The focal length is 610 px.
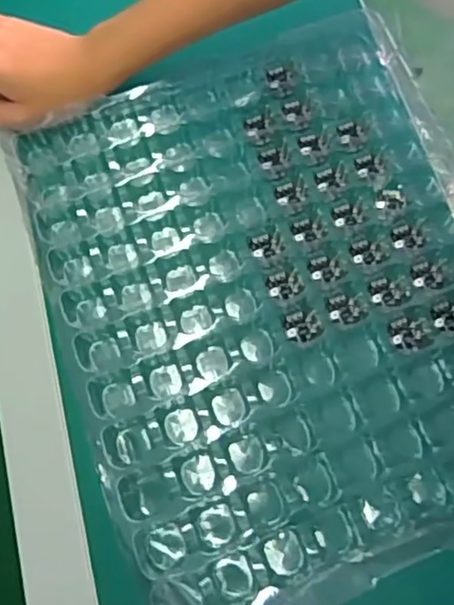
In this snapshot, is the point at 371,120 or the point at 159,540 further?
the point at 371,120

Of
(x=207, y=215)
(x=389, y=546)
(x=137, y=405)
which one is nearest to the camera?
(x=389, y=546)

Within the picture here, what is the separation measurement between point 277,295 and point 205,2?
0.20 metres

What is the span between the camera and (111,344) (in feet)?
1.34

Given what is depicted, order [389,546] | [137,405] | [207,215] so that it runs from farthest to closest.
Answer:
[207,215]
[137,405]
[389,546]

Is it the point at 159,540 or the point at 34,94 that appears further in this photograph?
the point at 34,94

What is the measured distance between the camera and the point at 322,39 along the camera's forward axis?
45.1 centimetres

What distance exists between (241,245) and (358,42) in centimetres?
20.1

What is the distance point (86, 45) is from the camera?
424mm

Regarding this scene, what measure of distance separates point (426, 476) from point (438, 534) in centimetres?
3.3

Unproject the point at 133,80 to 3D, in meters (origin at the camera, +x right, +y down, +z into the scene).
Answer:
(-0.068, -0.163, 0.437)

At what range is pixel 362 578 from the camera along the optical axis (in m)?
0.35

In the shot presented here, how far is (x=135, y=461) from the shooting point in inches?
15.29

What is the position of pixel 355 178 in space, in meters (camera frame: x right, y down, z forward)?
(0.095, -0.091, 0.435)

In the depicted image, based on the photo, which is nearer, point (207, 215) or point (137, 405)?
point (137, 405)

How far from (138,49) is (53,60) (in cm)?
6.4

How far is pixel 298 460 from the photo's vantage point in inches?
15.11

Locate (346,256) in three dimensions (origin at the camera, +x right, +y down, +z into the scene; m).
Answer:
(0.084, -0.033, 0.416)

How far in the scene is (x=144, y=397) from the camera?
402 mm

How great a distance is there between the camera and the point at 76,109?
0.44 meters

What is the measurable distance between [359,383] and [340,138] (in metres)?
0.19

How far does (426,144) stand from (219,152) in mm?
155

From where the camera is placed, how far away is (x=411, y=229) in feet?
1.40
